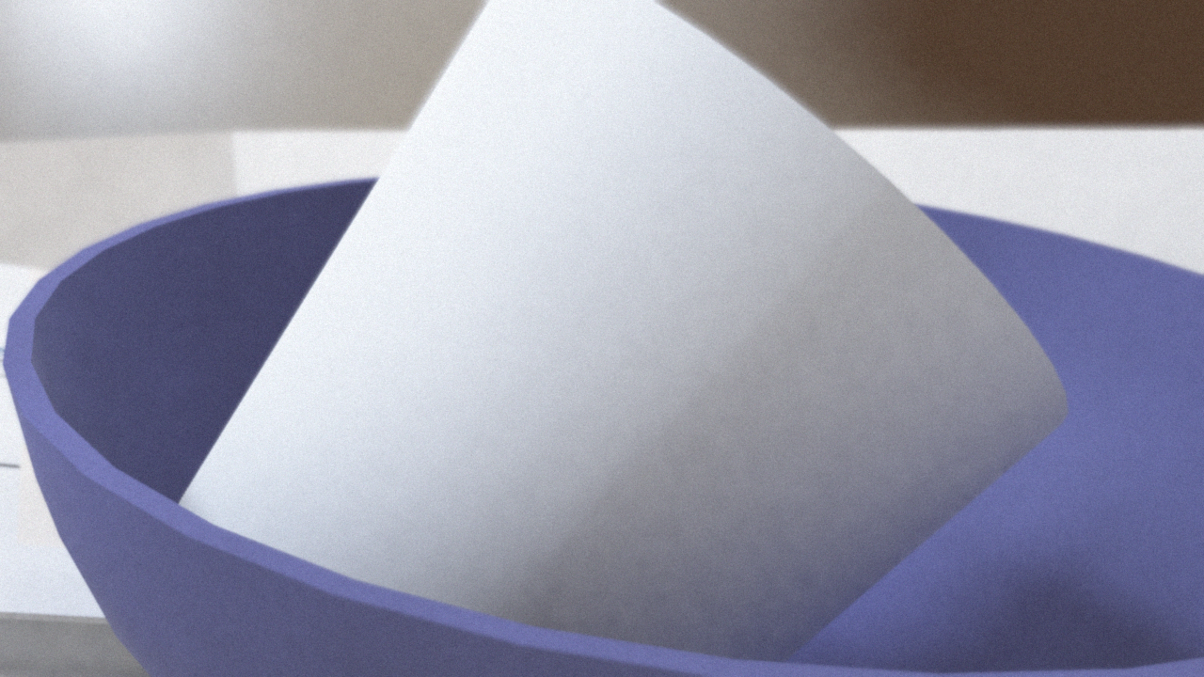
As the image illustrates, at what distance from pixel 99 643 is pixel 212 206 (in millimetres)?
73

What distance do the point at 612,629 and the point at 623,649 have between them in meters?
0.035

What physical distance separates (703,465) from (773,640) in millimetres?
28

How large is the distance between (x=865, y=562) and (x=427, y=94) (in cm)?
355.2

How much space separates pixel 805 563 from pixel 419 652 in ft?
0.166

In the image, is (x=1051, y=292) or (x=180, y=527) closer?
(x=180, y=527)

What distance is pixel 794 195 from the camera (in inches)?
5.27

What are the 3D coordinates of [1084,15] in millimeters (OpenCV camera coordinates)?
(1404, -941, 4046)

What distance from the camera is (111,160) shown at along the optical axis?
582 mm

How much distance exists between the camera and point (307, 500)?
14.5 cm

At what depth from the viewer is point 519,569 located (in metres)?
0.139

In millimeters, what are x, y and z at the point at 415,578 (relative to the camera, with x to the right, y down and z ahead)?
(-19, 24, 140)

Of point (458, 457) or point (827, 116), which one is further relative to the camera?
point (827, 116)

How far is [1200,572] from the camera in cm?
21.5

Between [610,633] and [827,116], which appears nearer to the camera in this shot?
[610,633]

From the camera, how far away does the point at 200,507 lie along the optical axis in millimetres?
157

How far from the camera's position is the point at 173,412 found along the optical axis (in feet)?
0.701

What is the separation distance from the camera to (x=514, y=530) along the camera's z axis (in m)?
0.139

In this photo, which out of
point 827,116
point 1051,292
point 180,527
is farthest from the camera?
point 827,116

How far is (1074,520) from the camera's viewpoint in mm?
241

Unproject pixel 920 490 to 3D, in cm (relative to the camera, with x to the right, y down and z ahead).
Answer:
(3.4, 1.6, 14.9)

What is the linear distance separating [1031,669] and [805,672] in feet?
0.431

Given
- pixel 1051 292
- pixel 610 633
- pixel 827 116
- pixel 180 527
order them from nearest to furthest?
pixel 180 527 → pixel 610 633 → pixel 1051 292 → pixel 827 116
